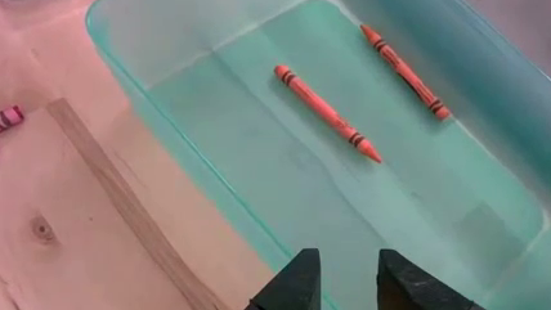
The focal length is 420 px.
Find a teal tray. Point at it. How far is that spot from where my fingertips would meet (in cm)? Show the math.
Where the fingertips would meet: at (357, 272), depth: about 10.9 cm
Teal tray: at (504, 193), depth: about 28.1 cm
Forward = object depth - fingertip depth = 28.1 - 10.9 = 17.2 cm
Right of the fingertips: about 11.6 cm
Down from the fingertips: about -2.4 cm
Distance = sqrt(forward^2 + right^2 + down^2) = sqrt(17.2^2 + 11.6^2 + (-2.4)^2) = 20.9 cm
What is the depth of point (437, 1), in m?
0.269
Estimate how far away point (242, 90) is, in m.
0.271
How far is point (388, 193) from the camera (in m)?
0.265
